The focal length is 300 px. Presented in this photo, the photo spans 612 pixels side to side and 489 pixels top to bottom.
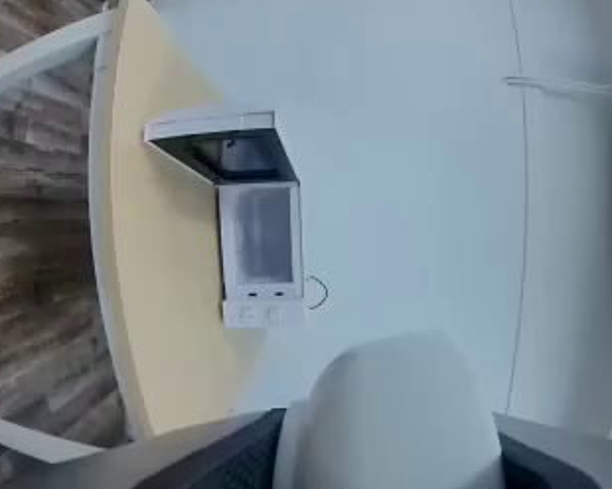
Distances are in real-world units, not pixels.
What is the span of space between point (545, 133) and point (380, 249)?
42.81 inches

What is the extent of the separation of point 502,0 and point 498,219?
1.22 m

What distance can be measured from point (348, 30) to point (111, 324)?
1.46 metres

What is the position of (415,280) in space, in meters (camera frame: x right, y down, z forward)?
(0.517, 0.172, 1.339)

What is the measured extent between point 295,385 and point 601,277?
6.230ft

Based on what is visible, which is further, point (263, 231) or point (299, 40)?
point (299, 40)

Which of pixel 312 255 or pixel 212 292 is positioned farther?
pixel 312 255

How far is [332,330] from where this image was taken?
139.2cm

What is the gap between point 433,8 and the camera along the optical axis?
1178mm

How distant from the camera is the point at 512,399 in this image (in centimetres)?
137.5

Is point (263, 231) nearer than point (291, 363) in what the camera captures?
Yes

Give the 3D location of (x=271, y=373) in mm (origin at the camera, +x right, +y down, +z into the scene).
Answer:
(-187, 651, 1439)

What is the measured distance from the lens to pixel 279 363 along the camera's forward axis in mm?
1430

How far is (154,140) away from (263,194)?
380 mm

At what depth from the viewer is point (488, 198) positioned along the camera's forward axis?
1.27m

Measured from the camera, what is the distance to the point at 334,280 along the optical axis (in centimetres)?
136.6

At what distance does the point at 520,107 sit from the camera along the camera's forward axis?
1.20m

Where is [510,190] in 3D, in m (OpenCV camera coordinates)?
(0.996, -0.285, 1.254)

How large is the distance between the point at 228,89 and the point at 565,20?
6.268 feet

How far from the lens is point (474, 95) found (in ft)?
3.99

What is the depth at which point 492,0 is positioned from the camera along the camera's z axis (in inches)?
44.87
